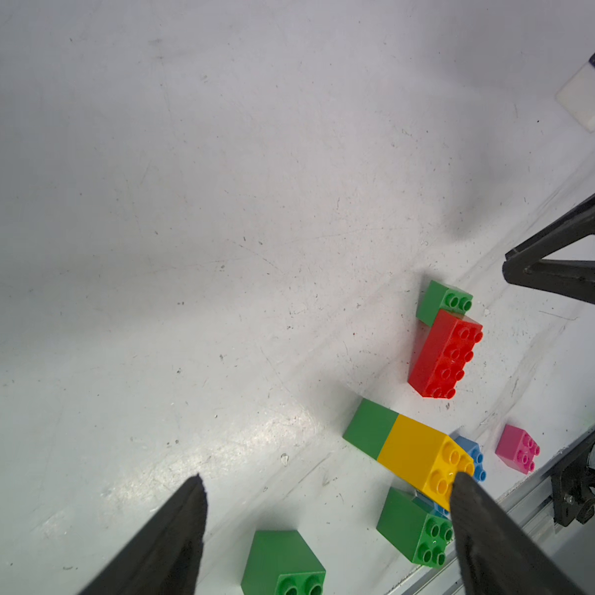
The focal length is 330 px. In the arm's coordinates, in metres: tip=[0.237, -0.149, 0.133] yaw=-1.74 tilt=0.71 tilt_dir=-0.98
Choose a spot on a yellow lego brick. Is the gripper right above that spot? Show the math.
Yellow lego brick: at (422, 455)
Where the gripper would land: (209, 392)
Gap right in the image ≈ 0.101 m
Gap up in the image ≈ -0.032 m
Image right, in the arm's axes = (cos(yaw), sin(yaw)) = (cos(-1.74), sin(-1.74)) = (-0.168, -0.986)
Image up, in the arm's axes = (-sin(yaw), cos(yaw)) = (0.986, -0.168)
Move = gap right × image right + gap up × image up = 0.101 × (-0.168, -0.986) + (-0.032) × (0.986, -0.168) = (-0.049, -0.094) m
Target = tip + move = (0.237, -0.149) + (-0.049, -0.094) = (0.188, -0.243) m
Length of the move = √((-0.049)² + (-0.094)²) = 0.106 m
Lined up (within 0.02 m)? 0.106 ≥ 0.02, so no
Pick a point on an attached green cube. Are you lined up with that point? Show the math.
Attached green cube: at (373, 422)
Where the gripper would land: (209, 392)
Gap right in the image ≈ 0.104 m
Gap up in the image ≈ -0.029 m
Image right, in the arm's axes = (cos(yaw), sin(yaw)) = (cos(-1.74), sin(-1.74)) = (-0.168, -0.986)
Image up, in the arm's axes = (-sin(yaw), cos(yaw)) = (0.986, -0.168)
Move = gap right × image right + gap up × image up = 0.104 × (-0.168, -0.986) + (-0.029) × (0.986, -0.168) = (-0.046, -0.098) m
Target = tip + move = (0.237, -0.149) + (-0.046, -0.098) = (0.191, -0.247) m
Length of the move = √((-0.046)² + (-0.098)²) = 0.108 m
Lined up (within 0.02 m)? 0.108 ≥ 0.02, so no
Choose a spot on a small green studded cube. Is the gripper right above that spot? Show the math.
Small green studded cube: at (442, 298)
Where the gripper would land: (209, 392)
Gap right in the image ≈ 0.177 m
Gap up in the image ≈ 0.051 m
Image right, in the arm's axes = (cos(yaw), sin(yaw)) = (cos(-1.74), sin(-1.74)) = (-0.168, -0.986)
Image up, in the arm's axes = (-sin(yaw), cos(yaw)) = (0.986, -0.168)
Move = gap right × image right + gap up × image up = 0.177 × (-0.168, -0.986) + 0.051 × (0.986, -0.168) = (0.021, -0.183) m
Target = tip + move = (0.237, -0.149) + (0.021, -0.183) = (0.258, -0.332) m
Length of the move = √(0.021² + (-0.183)²) = 0.184 m
Lined up (within 0.02 m)? 0.184 ≥ 0.02, so no
